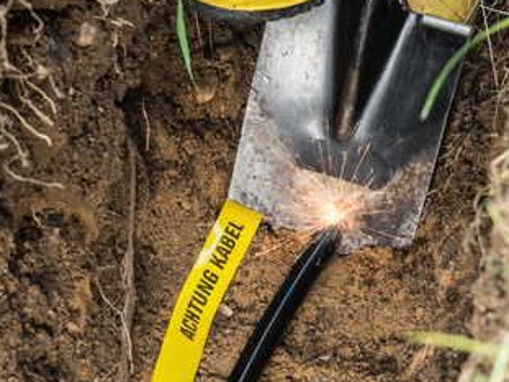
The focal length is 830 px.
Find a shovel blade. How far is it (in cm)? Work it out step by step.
Location: (373, 146)
Edge pixels: (275, 228), (413, 15)
Size in the image = √((413 − 275)² + (228 − 15)²) = 254 px
Physical size ≈ 24.4 cm
Depth = focal length × physical size / size in the image = 830 × 24.4 / 254 = 79.7 cm
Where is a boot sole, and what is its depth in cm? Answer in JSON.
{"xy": [254, 13], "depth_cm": 73.8}
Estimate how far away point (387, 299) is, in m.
0.77
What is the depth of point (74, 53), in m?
0.66
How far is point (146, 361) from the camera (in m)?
0.78
